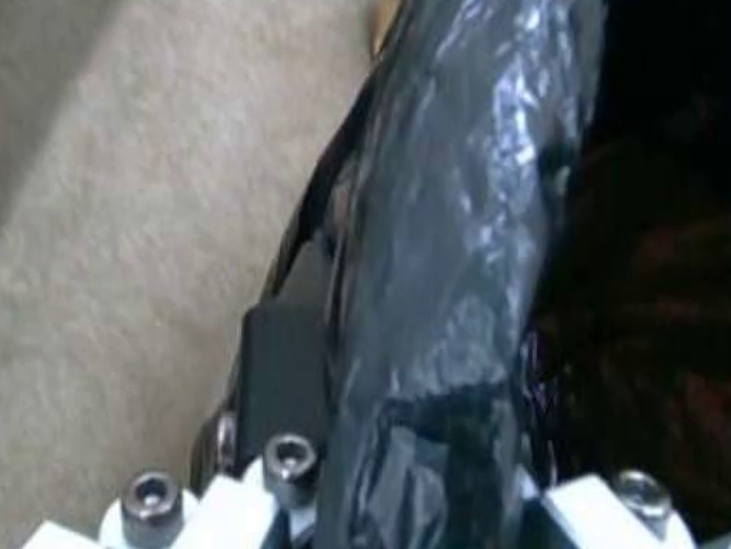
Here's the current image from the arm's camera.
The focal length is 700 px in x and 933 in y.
- distance from camera to the spot at (250, 173)? Measure in metres.
- ~0.546 meters
- distance from camera to the spot at (164, 245)? Measure in metres.
- ~0.497 meters
- distance from camera to the spot at (470, 478)? Measure in metres.
- ~0.077 meters
- distance from camera to the spot at (143, 336)? Measure in metres.
- ~0.468 meters
- distance from camera to the spot at (59, 409)? Measure in metres.
- ~0.430 meters
- distance from camera to the spot at (416, 386)? Measure in metres.
- ~0.077 meters
- Based on this photo, what's the distance between the spot at (164, 245) and the spot at (143, 336)? Measure in metres.
- ~0.057 meters
- Depth reading at the spot at (0, 225)? Measure in metres.
- ~0.455 meters
